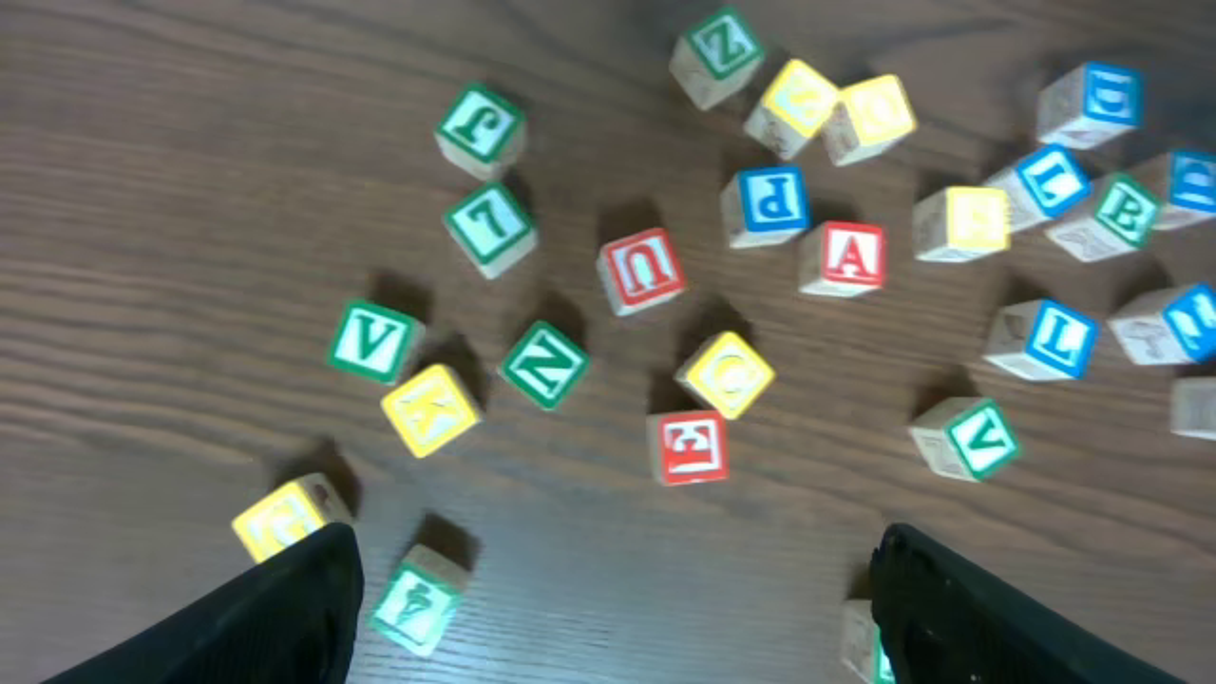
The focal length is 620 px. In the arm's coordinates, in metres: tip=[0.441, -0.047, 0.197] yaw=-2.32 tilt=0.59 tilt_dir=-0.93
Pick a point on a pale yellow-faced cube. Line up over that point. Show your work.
Pale yellow-faced cube: pixel (791, 113)
Going straight down, the gripper lands at: (560, 463)
Offset right in the picture ≈ 0.105 m
Offset up in the picture ≈ 0.166 m
Picture right, in the arm's axes = (cos(yaw), sin(yaw)) = (cos(-2.32), sin(-2.32)) = (-0.681, -0.732)
Picture up, in the arm's axes = (-sin(yaw), cos(yaw)) = (0.732, -0.681)
Move = offset right × picture right + offset up × picture up = 0.105 × (-0.681, -0.732) + 0.166 × (0.732, -0.681) = (0.050, -0.190) m
Target = tip + move = (0.441, -0.047) + (0.050, -0.190) = (0.491, -0.237) m
Distance to move = √(0.050² + (-0.190)²) = 0.196 m
Lined up already (within 0.02 m)? 0.196 ≥ 0.02, so no
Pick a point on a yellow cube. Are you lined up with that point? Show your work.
Yellow cube: pixel (428, 407)
Going straight down, the gripper lands at: (560, 463)
Offset right in the picture ≈ -0.058 m
Offset up in the picture ≈ 0.025 m
Picture right, in the arm's axes = (cos(yaw), sin(yaw)) = (cos(-2.32), sin(-2.32)) = (-0.681, -0.732)
Picture up, in the arm's axes = (-sin(yaw), cos(yaw)) = (0.732, -0.681)
Move = offset right × picture right + offset up × picture up = -0.058 × (-0.681, -0.732) + 0.025 × (0.732, -0.681) = (0.058, 0.025) m
Target = tip + move = (0.441, -0.047) + (0.058, 0.025) = (0.499, -0.022) m
Distance to move = √(0.058² + 0.025²) = 0.063 m
Lined up (within 0.02 m)? 0.063 ≥ 0.02, so no
